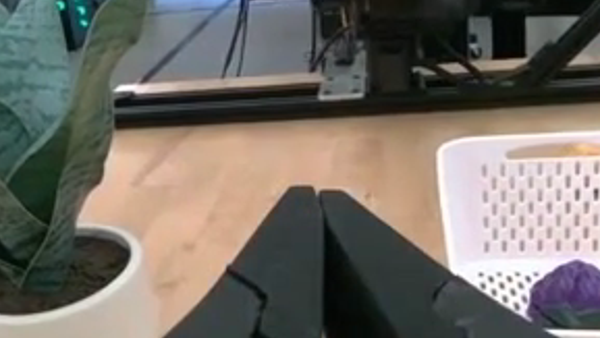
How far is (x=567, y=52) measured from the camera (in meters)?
0.683

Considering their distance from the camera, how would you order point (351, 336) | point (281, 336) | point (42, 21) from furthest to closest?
point (42, 21)
point (351, 336)
point (281, 336)

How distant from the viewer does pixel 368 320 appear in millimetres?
77

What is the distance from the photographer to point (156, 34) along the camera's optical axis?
378.6 centimetres

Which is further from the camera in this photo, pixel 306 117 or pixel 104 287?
pixel 306 117

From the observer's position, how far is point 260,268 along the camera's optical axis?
0.078 metres

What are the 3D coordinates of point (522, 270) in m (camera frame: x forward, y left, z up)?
(0.434, -0.138, -0.063)

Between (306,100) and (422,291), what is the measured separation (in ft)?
2.164

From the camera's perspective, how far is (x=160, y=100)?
0.801m

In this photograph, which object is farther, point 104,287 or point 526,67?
point 526,67

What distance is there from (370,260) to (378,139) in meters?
0.577

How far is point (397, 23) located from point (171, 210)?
32.0cm

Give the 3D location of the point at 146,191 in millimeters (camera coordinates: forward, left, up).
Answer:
(608, 140, -20)

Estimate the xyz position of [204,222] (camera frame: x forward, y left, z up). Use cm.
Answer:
(54.3, 7.7, -4.3)

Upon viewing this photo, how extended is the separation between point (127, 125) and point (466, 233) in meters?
0.451

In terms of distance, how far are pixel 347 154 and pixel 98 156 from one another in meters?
0.335

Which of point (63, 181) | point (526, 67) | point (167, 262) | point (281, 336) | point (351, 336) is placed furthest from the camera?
point (526, 67)

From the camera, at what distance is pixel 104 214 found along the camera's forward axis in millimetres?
572

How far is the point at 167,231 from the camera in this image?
539mm

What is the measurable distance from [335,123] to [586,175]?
31.6 cm

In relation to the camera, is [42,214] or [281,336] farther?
[42,214]

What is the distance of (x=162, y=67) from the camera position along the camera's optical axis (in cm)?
325.5

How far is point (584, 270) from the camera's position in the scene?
35.7 cm
